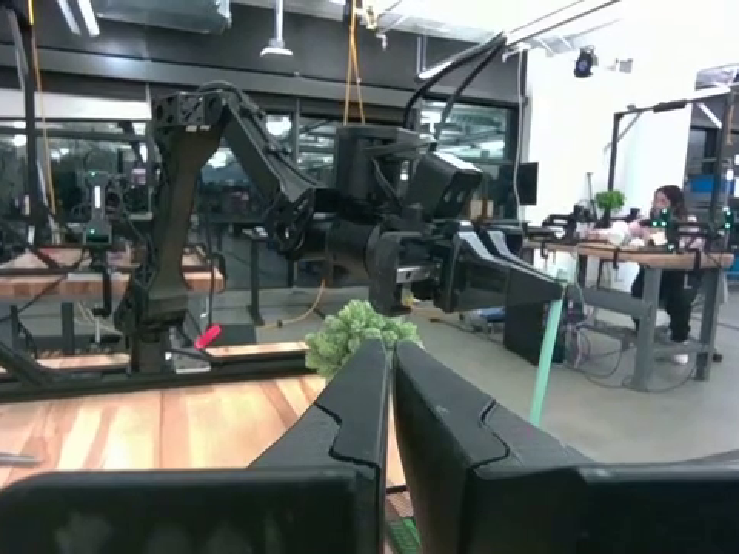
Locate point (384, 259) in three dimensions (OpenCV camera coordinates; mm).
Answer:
(9, -12, 332)

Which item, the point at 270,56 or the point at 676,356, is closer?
the point at 676,356

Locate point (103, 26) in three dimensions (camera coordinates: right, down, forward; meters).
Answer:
(-2.279, -2.146, 4.164)

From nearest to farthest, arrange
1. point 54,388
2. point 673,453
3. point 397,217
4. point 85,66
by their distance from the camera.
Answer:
1. point 397,217
2. point 54,388
3. point 673,453
4. point 85,66

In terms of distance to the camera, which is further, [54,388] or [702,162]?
[702,162]

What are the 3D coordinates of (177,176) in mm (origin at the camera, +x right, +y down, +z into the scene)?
(-239, -126, 614)

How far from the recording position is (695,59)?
192.14 inches

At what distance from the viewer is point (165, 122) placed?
0.583 meters

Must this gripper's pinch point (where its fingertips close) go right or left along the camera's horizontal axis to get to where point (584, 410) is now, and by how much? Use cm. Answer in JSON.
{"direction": "right", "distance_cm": 116.6}

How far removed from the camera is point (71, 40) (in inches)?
161.15

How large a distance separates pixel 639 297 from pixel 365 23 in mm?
3525

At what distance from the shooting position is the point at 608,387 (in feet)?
10.266

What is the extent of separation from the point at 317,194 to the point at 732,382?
148.67 inches

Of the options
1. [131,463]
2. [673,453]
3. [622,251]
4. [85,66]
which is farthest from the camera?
[85,66]

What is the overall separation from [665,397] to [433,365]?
3.459m

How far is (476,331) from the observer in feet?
14.065

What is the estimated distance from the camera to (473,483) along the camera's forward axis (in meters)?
0.062

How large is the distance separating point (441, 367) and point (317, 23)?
533.8cm

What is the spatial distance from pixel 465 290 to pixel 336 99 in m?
4.906

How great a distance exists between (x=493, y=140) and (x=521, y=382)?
312.0 cm

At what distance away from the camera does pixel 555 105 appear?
507.8 centimetres

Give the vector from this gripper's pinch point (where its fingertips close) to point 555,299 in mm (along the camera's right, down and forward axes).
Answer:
(121, -2, 240)

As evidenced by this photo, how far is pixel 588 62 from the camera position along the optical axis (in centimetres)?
495.4

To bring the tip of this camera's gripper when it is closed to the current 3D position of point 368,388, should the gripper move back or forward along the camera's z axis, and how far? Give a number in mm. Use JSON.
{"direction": "back", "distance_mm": 30}

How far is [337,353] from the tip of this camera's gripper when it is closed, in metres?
0.487

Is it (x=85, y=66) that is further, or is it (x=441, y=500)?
(x=85, y=66)

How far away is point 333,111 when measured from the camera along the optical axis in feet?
16.176
